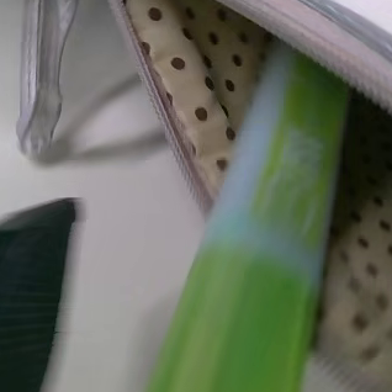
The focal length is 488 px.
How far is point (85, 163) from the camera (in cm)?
16.1
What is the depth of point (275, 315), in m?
0.087
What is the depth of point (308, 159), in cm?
10.0
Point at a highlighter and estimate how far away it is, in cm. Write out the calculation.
Location: (259, 267)
Edges: (203, 245), (321, 275)
Apparent span = √((321 - 203)² + (275 - 245)²) = 122 px
True span ≈ 2.3 cm
Distance from the camera = focal length × true span / apparent span = 488 × 2.3 / 122 = 9.2 cm
